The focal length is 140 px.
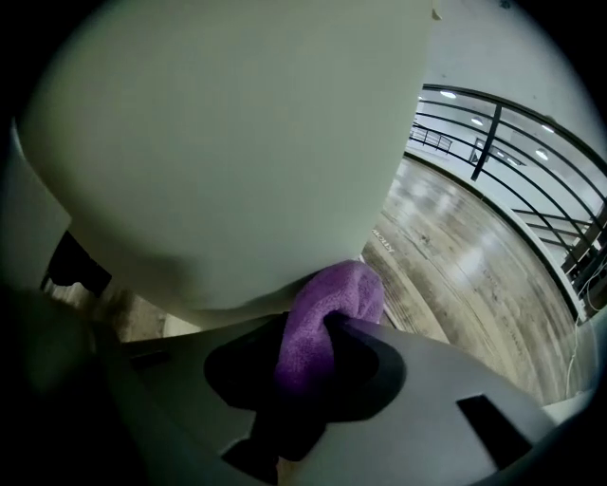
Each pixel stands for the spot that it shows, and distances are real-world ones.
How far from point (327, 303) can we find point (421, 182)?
3.530ft

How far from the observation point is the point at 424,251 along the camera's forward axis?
0.317 metres

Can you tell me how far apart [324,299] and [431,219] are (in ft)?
1.894

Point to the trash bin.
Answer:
[219, 142]

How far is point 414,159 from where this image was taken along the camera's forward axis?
1.343 metres

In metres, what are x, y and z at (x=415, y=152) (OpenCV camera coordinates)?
(1.484, -1.259, 1.455)

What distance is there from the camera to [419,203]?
51.2cm

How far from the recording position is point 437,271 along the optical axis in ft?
0.887

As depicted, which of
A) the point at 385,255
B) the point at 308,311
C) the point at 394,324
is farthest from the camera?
the point at 385,255

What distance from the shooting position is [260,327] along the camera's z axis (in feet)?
0.242

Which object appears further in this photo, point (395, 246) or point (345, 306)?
point (395, 246)

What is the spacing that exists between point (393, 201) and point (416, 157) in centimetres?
156.5

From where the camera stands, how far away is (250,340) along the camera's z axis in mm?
60

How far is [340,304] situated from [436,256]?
39.0 centimetres

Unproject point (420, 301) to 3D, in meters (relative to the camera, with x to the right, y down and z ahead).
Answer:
(0.222, 0.109, 0.224)

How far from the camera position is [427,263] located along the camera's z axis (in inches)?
11.35

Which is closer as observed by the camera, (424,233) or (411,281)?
(411,281)

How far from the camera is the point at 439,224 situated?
411 mm
